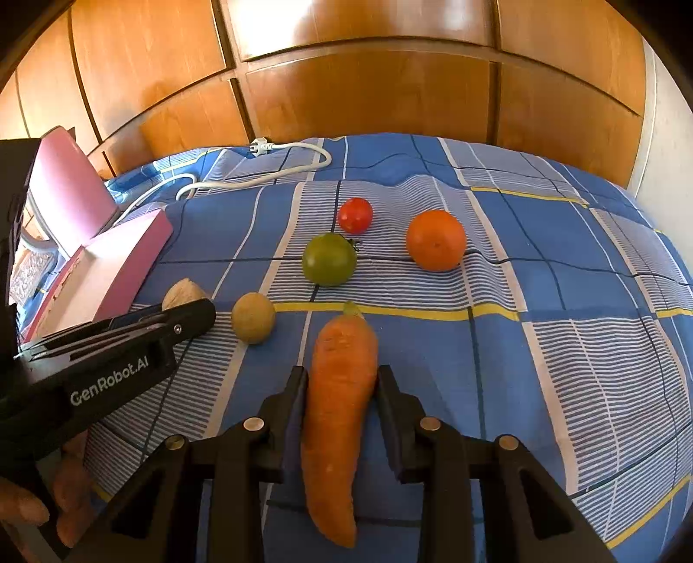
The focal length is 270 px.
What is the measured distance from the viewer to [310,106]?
320 mm

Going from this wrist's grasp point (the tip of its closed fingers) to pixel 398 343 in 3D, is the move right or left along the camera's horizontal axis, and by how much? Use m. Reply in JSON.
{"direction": "right", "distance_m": 0.029}

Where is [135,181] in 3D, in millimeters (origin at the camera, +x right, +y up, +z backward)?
(-426, 252, -389)

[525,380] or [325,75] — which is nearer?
[525,380]

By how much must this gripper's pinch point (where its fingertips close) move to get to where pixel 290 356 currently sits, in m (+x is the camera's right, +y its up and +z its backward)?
(-0.028, 0.008, -0.010)

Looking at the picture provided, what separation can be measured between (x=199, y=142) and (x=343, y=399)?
0.490 metres

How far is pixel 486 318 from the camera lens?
13.5 centimetres

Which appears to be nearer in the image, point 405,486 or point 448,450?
point 448,450

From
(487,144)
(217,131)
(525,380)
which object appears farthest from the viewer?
(217,131)

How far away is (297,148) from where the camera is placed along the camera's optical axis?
32.1cm

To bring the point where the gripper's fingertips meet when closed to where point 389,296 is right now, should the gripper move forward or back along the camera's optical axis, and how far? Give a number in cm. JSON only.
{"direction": "forward", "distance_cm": 2.8}

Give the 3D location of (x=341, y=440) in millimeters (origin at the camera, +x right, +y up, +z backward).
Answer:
(0, -53, -92)

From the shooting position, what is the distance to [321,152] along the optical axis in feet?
1.004

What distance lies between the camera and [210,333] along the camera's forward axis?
15.7 cm

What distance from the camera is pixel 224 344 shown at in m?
0.150

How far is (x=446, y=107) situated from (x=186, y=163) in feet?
1.458

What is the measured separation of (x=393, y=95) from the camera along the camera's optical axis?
29.5cm

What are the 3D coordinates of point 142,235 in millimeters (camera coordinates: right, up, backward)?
(-187, 63, -195)

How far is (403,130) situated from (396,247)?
10.81 inches

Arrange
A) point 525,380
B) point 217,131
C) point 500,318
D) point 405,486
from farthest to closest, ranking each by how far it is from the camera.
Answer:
point 217,131 → point 500,318 → point 525,380 → point 405,486

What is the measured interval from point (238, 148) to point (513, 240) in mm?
414

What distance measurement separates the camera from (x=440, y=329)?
137mm

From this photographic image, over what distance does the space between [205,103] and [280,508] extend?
1.691 feet

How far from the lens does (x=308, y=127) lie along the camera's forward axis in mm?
348

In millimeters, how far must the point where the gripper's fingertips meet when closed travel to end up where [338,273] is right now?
60

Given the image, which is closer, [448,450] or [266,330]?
[448,450]

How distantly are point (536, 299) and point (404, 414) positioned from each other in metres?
0.125
